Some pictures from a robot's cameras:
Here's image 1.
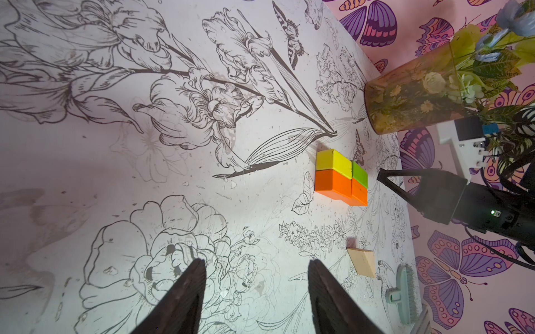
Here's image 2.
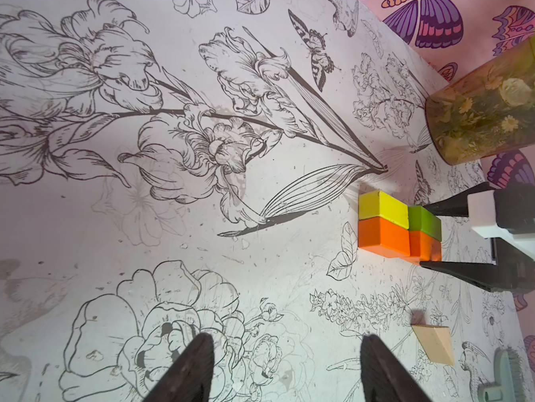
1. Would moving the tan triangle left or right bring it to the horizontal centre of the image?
left
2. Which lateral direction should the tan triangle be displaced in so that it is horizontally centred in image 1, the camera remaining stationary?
left
